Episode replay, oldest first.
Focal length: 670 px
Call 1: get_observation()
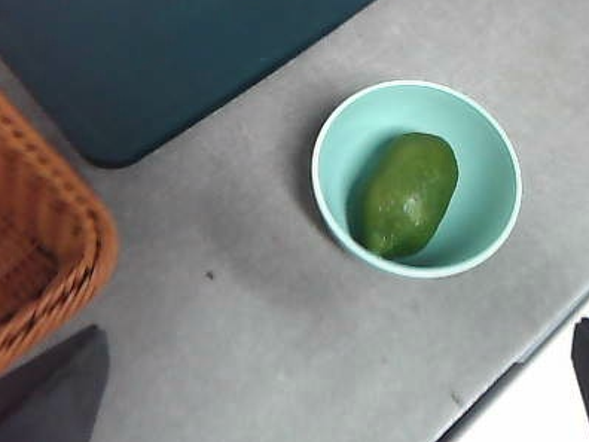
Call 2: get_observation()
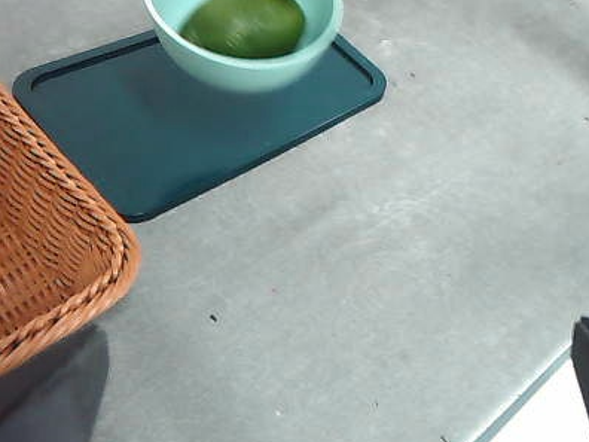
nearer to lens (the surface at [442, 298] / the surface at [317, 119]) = The surface at [442, 298]
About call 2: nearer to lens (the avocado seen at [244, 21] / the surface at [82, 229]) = The surface at [82, 229]
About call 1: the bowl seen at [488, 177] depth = 39 centimeters
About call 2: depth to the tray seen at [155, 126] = 51 centimeters
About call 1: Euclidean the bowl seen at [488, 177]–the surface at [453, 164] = 2 centimeters
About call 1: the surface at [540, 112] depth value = 46 centimeters
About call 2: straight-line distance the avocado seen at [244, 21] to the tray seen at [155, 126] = 10 centimeters
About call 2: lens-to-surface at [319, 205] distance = 49 centimeters
